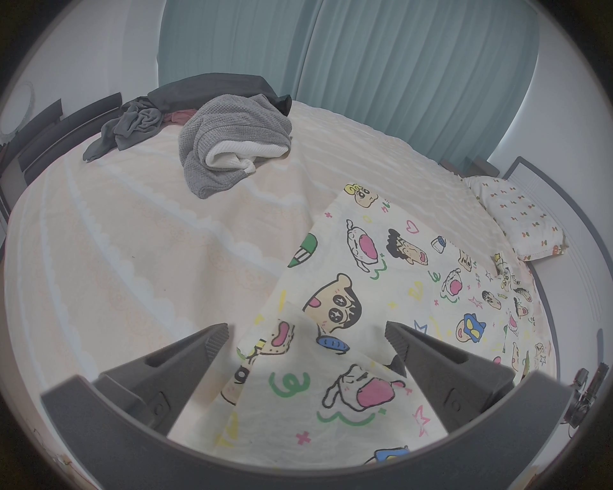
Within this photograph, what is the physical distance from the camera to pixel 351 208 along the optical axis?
0.186 m

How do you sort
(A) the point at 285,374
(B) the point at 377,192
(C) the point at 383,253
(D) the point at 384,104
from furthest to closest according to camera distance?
(D) the point at 384,104 → (B) the point at 377,192 → (C) the point at 383,253 → (A) the point at 285,374

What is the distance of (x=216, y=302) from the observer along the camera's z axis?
0.331ft

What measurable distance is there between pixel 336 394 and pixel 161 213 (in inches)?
8.50

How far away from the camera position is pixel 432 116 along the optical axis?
33.27 inches

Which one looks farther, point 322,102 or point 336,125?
point 322,102

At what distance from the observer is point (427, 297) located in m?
0.142

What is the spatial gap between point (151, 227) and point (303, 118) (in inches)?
24.01

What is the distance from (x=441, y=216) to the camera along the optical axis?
282mm

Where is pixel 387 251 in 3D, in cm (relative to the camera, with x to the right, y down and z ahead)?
(8.7, 0.7, 16.4)

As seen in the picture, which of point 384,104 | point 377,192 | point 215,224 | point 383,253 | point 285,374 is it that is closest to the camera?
point 285,374

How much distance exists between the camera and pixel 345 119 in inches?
29.61

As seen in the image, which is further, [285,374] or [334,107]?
[334,107]

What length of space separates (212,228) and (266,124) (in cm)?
18.0

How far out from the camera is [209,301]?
0.099m

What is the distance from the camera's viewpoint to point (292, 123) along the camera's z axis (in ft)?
1.396

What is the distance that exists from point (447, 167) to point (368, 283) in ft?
5.128

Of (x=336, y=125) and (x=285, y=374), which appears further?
(x=336, y=125)

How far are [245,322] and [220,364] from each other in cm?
3.1

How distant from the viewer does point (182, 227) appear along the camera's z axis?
5.27 inches

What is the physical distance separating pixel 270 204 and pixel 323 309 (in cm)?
12.1

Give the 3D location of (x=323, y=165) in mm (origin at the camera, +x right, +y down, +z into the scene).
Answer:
(33, -142, 276)

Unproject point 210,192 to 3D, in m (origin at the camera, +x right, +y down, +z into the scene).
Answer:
(-0.109, -0.061, 0.171)
